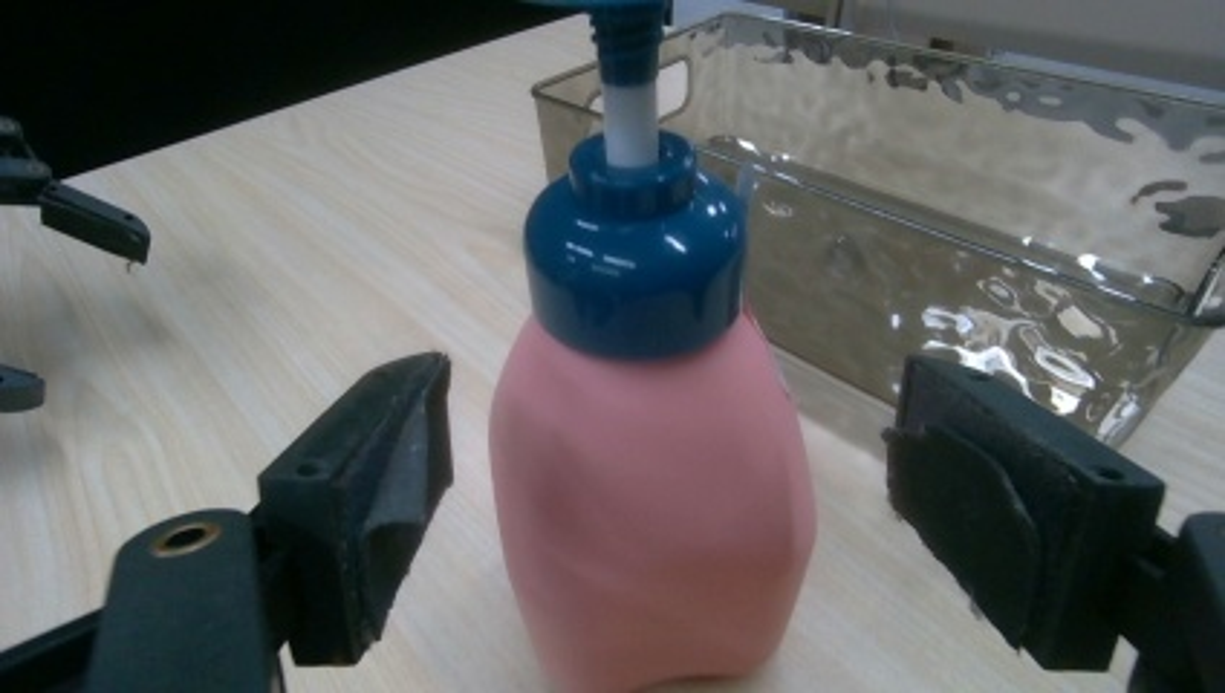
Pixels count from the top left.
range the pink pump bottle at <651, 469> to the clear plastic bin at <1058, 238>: 11.6 in
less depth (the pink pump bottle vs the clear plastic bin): the pink pump bottle
